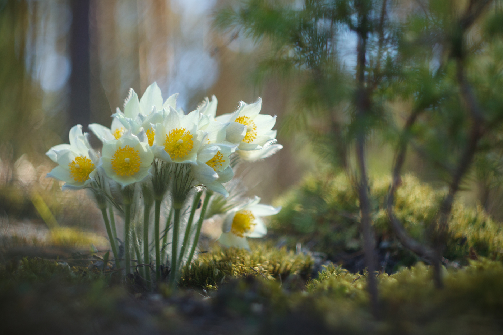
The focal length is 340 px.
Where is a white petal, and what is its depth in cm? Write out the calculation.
Position in the image: (263, 209)
Opposite edges: (246, 209), (280, 210)
Size in pixels = √((280 - 246)² + (210 - 209)²) = 34 px
Real size ≈ 3.1 cm
Distance from the camera = focal length × real size / size in pixels = 340 × 3.1 / 34 = 31.0 cm
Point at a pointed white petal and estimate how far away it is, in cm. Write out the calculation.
Position in the image: (151, 99)
Opposite edges: (145, 115), (156, 82)
Size in pixels = √((156 - 145)² + (115 - 82)²) = 35 px
Real size ≈ 2.8 cm
Distance from the camera = focal length × real size / size in pixels = 340 × 2.8 / 35 = 27.2 cm
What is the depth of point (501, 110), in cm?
25.1
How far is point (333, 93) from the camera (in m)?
0.23
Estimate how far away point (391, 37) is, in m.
0.28
